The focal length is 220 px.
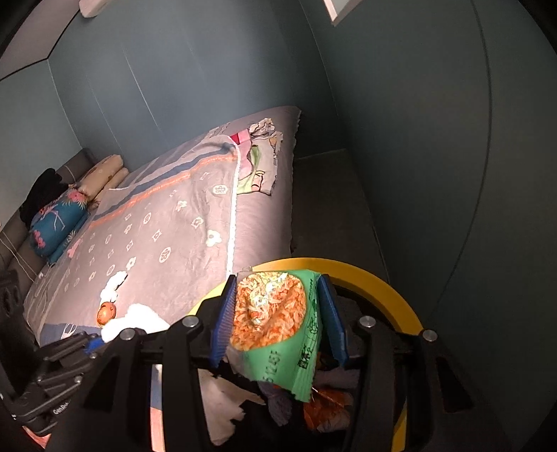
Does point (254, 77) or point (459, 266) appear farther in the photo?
point (254, 77)

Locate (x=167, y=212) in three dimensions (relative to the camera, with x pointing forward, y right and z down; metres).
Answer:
(0.630, -0.353, -0.044)

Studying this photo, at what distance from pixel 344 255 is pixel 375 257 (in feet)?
0.441

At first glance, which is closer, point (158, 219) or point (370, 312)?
point (370, 312)

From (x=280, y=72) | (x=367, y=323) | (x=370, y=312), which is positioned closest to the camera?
(x=367, y=323)

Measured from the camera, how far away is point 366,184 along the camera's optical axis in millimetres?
962

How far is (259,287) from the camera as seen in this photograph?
4.40 inches

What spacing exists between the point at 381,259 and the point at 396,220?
0.998 feet

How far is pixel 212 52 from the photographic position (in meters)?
1.159

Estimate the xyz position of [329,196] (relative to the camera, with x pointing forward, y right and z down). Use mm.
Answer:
(1216, 290, -167)

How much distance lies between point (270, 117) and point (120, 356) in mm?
1379

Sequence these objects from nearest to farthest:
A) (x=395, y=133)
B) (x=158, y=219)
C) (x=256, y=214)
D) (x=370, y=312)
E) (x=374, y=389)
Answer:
(x=374, y=389)
(x=370, y=312)
(x=395, y=133)
(x=256, y=214)
(x=158, y=219)

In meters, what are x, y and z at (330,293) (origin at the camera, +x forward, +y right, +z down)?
(0.103, 0.026, 0.033)

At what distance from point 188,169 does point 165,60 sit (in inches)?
49.32

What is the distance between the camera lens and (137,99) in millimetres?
1398

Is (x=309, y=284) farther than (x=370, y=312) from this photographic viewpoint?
No

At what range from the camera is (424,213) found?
1.072 feet

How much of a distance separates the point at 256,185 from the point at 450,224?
47.3 cm

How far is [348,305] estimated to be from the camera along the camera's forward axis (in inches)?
3.71

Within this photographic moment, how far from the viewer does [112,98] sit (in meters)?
1.357

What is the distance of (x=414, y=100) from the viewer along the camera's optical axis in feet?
0.798

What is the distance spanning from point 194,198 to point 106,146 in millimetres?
2122

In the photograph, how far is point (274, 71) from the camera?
1258 millimetres
